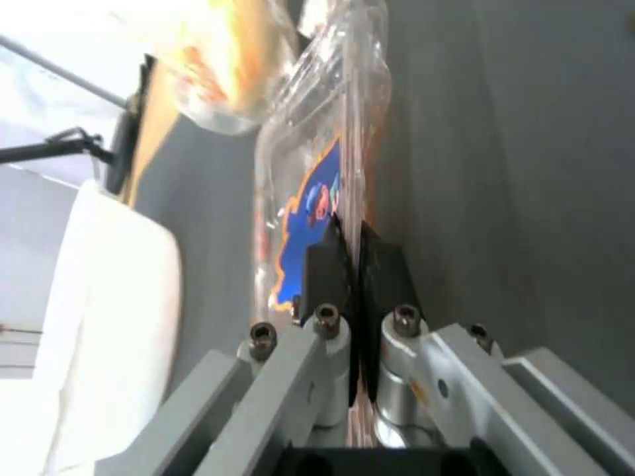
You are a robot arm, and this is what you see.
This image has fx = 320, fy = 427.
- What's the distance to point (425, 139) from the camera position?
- approx. 15.1 cm
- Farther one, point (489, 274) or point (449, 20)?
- point (449, 20)
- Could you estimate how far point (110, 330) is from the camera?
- approx. 27.3 cm
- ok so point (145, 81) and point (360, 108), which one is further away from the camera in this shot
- point (145, 81)
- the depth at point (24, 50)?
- approx. 73.7 cm
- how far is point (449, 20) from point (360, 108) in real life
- approx. 6.0 cm
